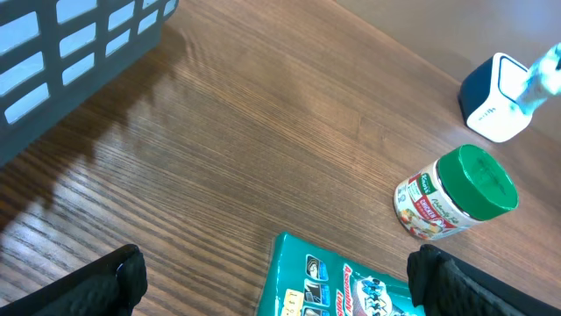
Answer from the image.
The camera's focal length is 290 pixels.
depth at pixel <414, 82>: 481 millimeters
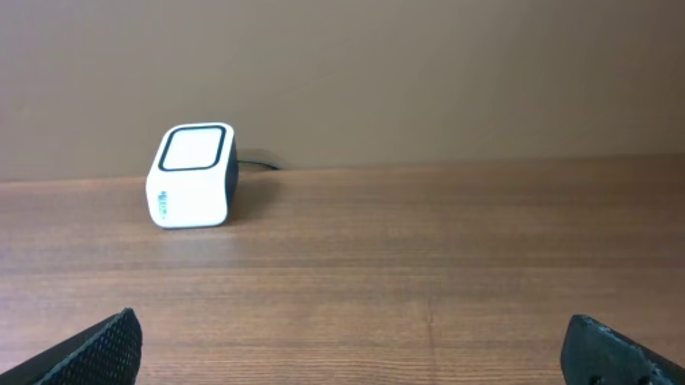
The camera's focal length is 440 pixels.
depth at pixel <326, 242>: 467 millimeters
